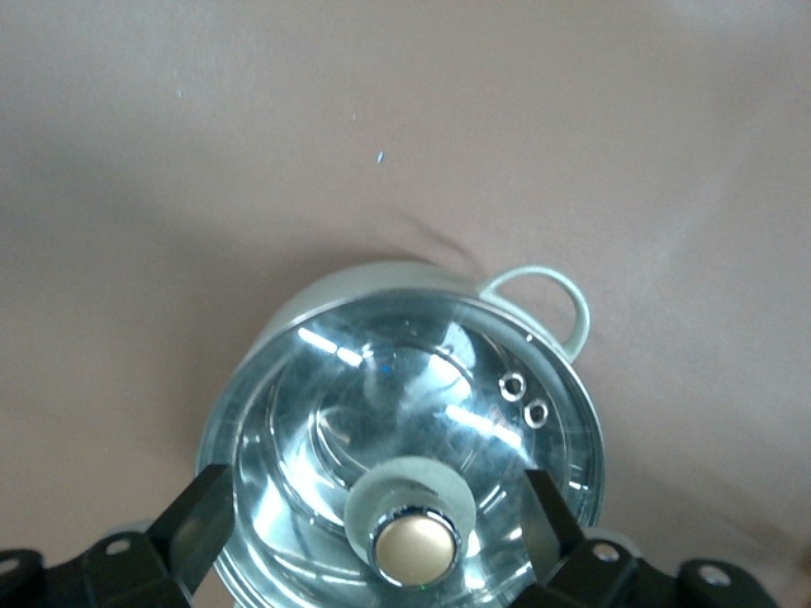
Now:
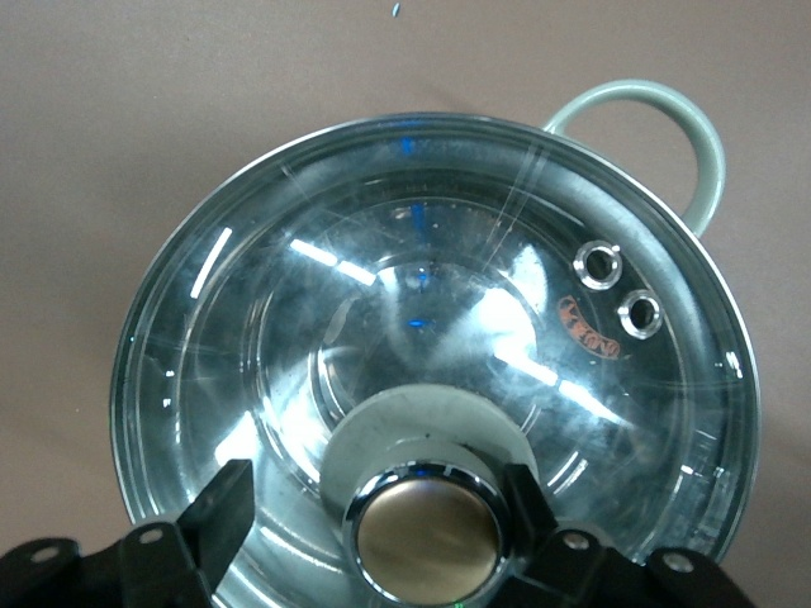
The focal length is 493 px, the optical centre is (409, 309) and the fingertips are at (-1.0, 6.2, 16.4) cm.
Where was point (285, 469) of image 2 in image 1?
[295, 504]
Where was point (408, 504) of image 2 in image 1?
[403, 531]
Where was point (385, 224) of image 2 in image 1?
[373, 329]
